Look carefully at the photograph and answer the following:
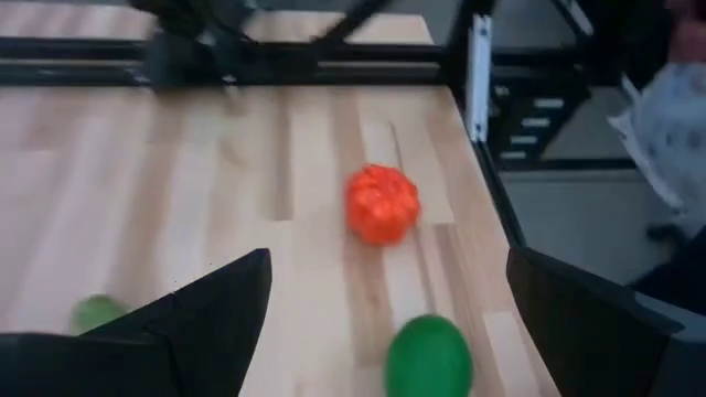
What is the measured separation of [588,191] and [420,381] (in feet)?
4.755

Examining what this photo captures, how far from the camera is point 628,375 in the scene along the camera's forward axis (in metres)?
0.065

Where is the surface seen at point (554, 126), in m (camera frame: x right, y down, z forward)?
(0.330, -0.127, 0.590)

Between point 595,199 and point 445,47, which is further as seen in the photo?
point 595,199

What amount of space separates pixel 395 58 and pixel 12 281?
50.5 cm

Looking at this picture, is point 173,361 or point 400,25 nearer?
point 173,361

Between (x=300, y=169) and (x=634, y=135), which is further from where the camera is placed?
(x=634, y=135)

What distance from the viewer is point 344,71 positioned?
1.647ft

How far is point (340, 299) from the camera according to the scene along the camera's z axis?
0.337m

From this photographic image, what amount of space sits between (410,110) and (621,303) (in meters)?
0.446

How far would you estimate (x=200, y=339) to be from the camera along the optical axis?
0.068 m

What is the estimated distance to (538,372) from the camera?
31.7 cm

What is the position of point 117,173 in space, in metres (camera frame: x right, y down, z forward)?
(-0.264, -0.032, 0.391)

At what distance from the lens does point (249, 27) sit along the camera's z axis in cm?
56.2

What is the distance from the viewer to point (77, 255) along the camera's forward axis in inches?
13.30

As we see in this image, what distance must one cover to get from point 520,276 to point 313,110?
41.2 centimetres

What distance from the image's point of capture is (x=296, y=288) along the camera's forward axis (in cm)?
33.9
